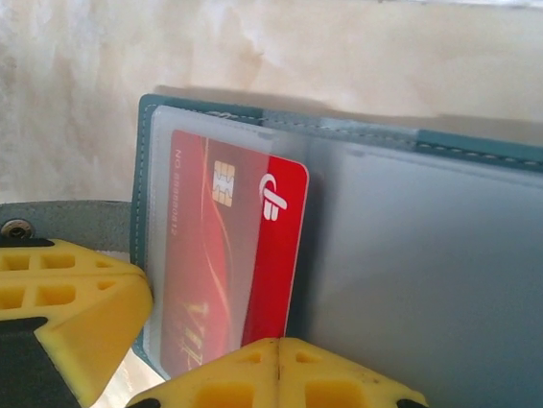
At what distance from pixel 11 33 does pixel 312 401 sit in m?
0.266

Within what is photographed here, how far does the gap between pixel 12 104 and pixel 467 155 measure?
0.265m

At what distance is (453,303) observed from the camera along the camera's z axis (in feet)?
0.216

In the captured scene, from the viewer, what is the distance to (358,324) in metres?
0.078

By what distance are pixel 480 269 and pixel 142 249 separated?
0.362ft

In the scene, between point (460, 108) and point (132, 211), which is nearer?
point (460, 108)

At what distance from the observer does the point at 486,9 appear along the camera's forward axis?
2.72 inches

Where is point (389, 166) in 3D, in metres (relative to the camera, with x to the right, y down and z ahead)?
(0.022, -0.007, 0.072)

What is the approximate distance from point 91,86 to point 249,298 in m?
0.129

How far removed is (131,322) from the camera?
0.125 metres

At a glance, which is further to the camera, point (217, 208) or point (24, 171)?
point (24, 171)

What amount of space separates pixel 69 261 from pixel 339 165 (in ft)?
0.339

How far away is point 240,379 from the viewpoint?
0.231ft

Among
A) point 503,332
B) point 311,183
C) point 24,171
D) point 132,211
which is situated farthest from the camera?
point 24,171

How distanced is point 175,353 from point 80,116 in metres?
0.120

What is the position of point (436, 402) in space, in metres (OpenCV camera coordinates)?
(0.031, 0.038, 0.069)

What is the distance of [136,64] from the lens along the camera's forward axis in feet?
0.475

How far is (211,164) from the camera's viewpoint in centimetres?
10.5

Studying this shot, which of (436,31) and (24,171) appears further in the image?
(24,171)

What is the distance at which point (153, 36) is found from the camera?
0.136 meters

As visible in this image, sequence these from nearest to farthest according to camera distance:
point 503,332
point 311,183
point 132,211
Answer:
point 503,332 < point 311,183 < point 132,211

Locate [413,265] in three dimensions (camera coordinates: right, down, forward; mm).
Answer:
(27, 11, 70)

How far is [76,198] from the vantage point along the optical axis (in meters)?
0.187
